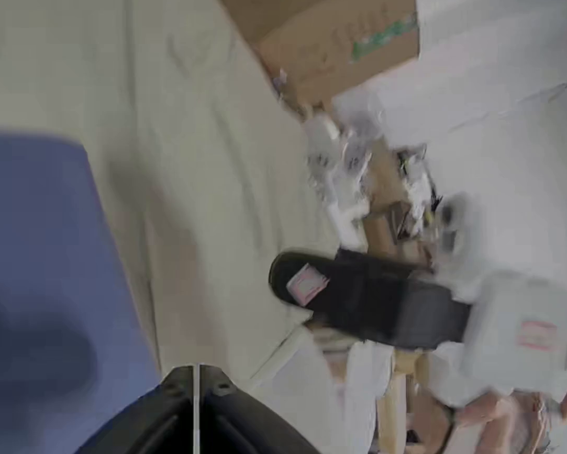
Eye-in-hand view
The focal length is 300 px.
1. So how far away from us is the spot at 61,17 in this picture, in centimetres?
Roughly 17.0 cm.
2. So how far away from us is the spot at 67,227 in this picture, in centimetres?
Roughly 13.4 cm.
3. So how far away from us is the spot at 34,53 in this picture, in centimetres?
Roughly 14.0 cm.
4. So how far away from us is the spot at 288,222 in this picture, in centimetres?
Roughly 44.1 cm.
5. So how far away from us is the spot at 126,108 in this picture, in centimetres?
Roughly 21.3 cm.
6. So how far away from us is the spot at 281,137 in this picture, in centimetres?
Roughly 57.2 cm.
